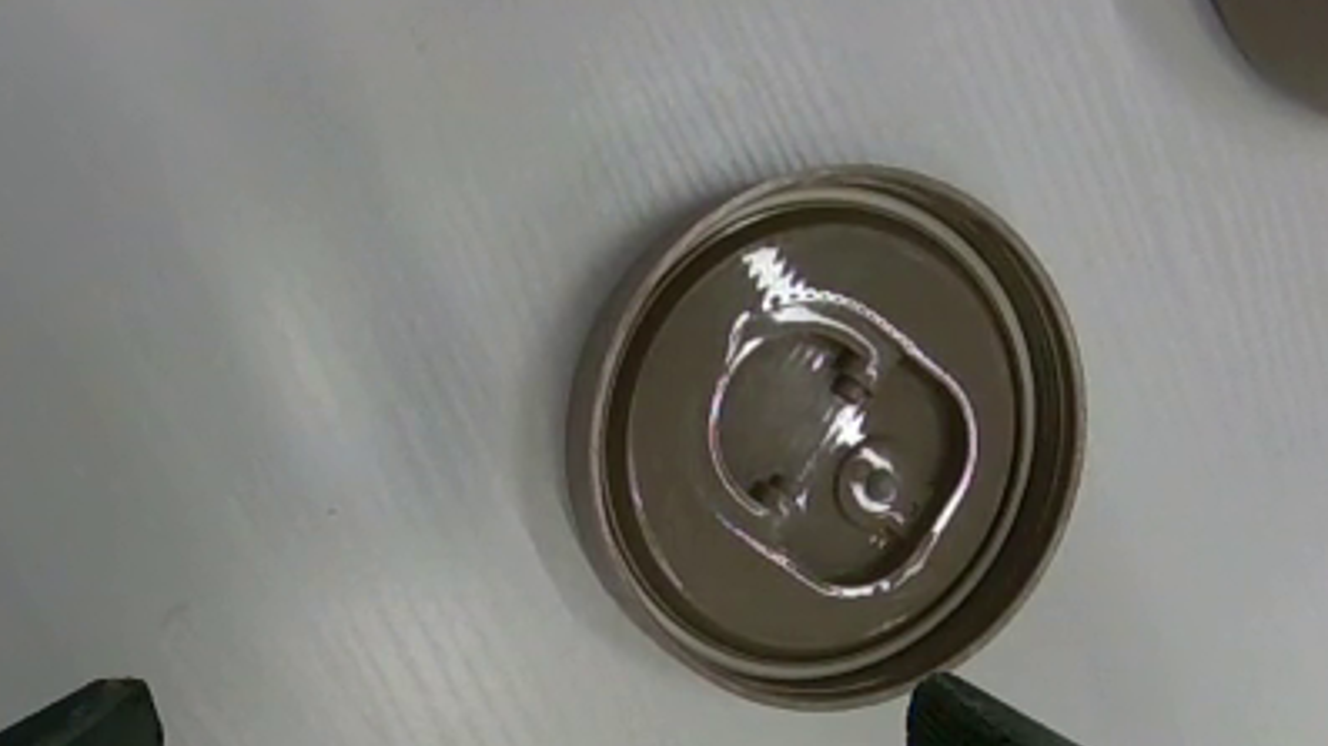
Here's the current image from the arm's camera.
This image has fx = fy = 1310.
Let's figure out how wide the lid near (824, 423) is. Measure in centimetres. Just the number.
11.6
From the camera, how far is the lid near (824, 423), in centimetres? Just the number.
28.9
